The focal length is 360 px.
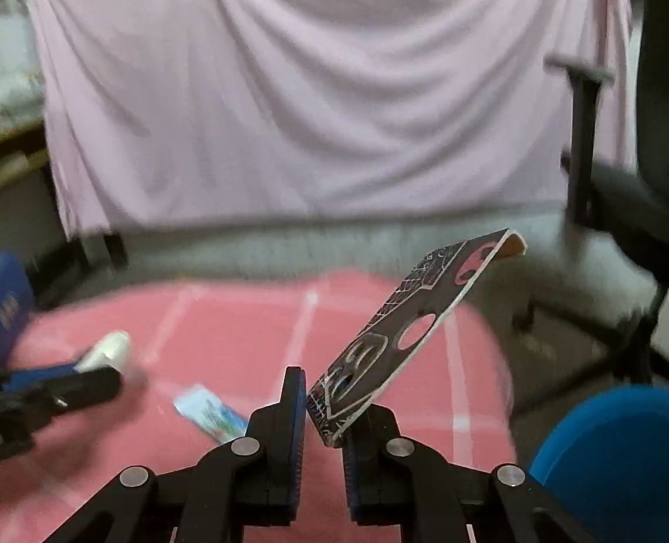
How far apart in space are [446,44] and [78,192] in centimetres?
119.7

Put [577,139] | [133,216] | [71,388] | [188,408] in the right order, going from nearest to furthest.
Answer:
1. [71,388]
2. [188,408]
3. [577,139]
4. [133,216]

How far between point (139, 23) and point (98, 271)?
102.4 centimetres

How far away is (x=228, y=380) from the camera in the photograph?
0.206 m

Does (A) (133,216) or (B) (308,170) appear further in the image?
(A) (133,216)

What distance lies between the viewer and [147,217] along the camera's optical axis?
1090 mm

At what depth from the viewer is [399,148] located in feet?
2.960

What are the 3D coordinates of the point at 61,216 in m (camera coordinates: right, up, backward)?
(-0.883, 0.189, -0.918)

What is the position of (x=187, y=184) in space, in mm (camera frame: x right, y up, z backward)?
(-455, 275, -1039)

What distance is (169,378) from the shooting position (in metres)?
0.207

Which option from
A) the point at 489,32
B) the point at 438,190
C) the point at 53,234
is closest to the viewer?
the point at 489,32

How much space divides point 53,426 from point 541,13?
3.710 feet

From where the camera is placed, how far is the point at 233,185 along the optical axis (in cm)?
102.7

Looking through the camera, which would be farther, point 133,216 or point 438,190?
point 133,216

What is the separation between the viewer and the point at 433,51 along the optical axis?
2.473 ft

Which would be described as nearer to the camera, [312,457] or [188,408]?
[312,457]

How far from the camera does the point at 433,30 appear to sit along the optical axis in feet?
2.379

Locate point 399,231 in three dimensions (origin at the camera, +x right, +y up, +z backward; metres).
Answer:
(0.195, 0.120, -1.058)

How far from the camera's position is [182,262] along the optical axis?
127.6cm

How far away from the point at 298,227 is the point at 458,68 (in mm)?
665

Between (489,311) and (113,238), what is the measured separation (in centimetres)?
137.1

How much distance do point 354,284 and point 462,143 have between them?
74.4cm

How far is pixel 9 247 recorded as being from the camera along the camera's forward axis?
3.137ft
